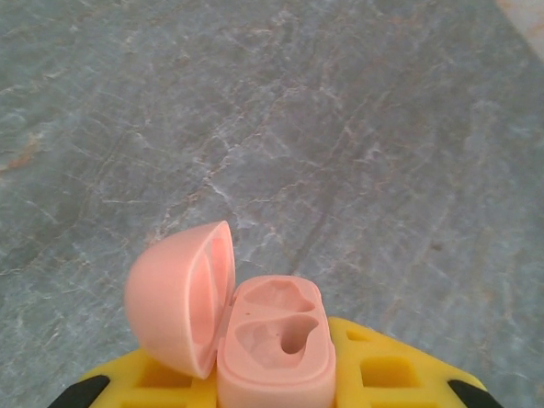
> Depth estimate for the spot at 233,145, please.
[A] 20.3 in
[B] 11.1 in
B
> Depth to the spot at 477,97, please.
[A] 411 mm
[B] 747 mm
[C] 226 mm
A
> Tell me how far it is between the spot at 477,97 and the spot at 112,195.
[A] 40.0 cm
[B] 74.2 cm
A
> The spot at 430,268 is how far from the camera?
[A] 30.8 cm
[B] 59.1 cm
A
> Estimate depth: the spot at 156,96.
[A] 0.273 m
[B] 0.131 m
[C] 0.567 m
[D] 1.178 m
A
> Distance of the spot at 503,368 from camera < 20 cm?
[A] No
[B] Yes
A
